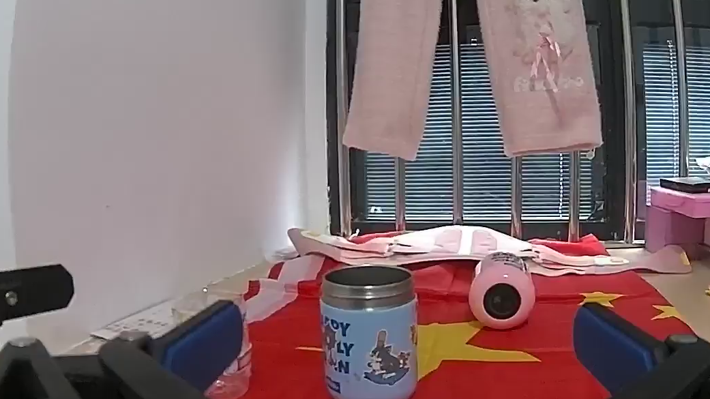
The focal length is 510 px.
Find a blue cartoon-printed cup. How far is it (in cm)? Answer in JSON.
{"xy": [369, 348], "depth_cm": 39.1}
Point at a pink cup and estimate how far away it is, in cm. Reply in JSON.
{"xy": [502, 290], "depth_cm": 59.6}
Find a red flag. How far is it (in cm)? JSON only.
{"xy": [476, 364], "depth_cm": 49.8}
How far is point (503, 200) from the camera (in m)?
1.169
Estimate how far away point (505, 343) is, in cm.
56.6
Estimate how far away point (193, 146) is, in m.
0.799
